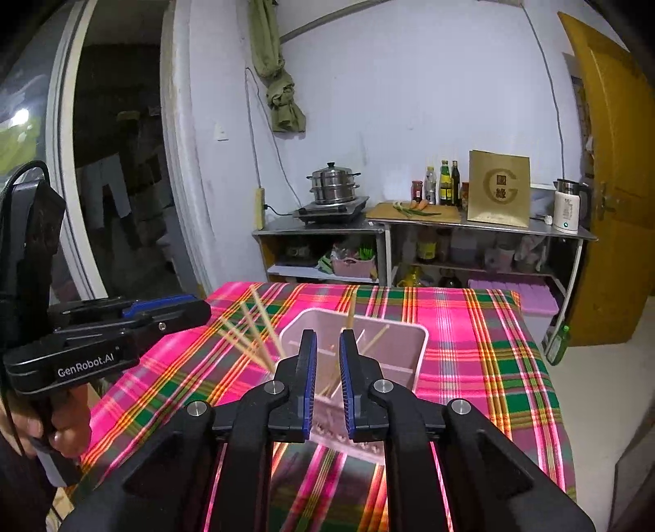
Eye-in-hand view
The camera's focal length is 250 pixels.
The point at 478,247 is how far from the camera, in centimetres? roughly 126.9cm
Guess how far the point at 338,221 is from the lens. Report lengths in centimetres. roughly 122.4cm
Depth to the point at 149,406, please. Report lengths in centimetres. roughly 31.6cm
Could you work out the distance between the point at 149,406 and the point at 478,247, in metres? roughly 1.579m
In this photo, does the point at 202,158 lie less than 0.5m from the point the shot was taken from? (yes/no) no
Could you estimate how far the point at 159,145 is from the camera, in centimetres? roughly 217.3cm
